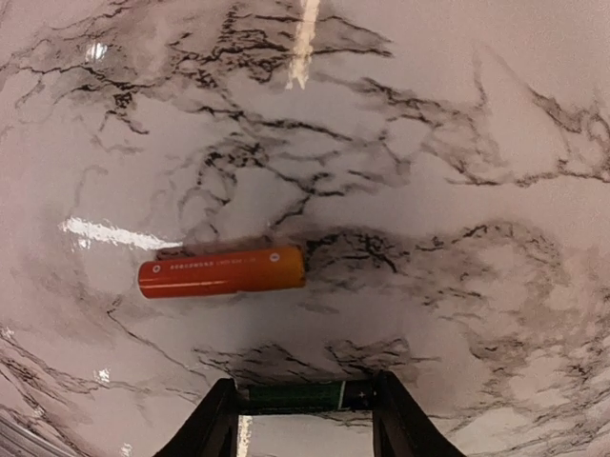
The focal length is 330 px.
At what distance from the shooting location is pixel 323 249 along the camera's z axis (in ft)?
0.267

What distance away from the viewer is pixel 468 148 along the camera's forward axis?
0.072 metres

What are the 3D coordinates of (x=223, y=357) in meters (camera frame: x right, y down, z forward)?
(-0.023, 0.040, 0.094)

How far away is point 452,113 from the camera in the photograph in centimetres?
6.9

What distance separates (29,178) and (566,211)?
0.166 m

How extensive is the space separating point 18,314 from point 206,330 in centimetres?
8.9

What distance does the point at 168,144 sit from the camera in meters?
0.075

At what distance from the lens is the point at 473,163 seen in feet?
0.238

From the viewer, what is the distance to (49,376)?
0.354 feet

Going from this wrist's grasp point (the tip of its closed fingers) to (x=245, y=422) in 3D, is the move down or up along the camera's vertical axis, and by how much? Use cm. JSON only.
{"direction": "down", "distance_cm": 2.0}

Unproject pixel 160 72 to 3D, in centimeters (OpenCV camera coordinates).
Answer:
(-3.4, -3.8, 7.0)

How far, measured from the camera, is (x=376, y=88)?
0.069 meters

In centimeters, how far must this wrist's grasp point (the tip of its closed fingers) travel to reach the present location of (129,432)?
9.0

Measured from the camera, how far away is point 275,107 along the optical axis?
7.2 cm

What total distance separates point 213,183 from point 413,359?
77 millimetres

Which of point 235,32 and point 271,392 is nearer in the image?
point 235,32

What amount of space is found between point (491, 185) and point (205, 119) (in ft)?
0.239

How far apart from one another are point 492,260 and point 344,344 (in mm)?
48

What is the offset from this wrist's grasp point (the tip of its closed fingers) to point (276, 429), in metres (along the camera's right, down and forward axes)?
(-0.010, 0.023, 0.010)

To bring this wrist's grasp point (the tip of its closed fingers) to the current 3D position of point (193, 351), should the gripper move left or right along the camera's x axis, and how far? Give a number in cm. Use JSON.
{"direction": "left", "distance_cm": 3.5}

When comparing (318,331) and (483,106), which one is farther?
(318,331)

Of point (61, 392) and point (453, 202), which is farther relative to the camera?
point (61, 392)

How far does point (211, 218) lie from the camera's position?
81 millimetres

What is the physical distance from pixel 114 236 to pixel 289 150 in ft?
0.181

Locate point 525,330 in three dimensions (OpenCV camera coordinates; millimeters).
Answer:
(75, 34, 86)
